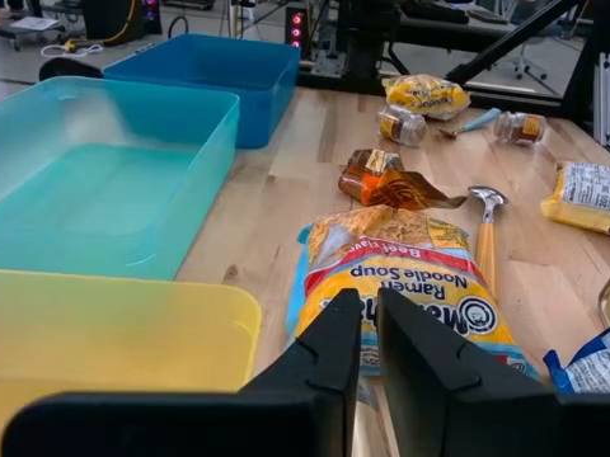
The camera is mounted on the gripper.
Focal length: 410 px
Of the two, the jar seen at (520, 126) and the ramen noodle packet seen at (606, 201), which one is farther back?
Out of the jar seen at (520, 126) and the ramen noodle packet seen at (606, 201), the one further from the camera is the jar.
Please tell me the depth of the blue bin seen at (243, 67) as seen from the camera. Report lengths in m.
The distance between the lens and the blue bin seen at (243, 67) is 0.651 meters.
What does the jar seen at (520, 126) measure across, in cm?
The physical width of the jar seen at (520, 126) comes out to 4.2 centimeters.
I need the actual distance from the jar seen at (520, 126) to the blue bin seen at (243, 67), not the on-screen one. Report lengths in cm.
Measured in 3D, the distance from the jar seen at (520, 126) to the blue bin seen at (243, 67) is 42.4 centimeters.
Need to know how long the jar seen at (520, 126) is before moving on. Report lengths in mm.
Lengthwise, the jar seen at (520, 126) comes in at around 62 millimeters.
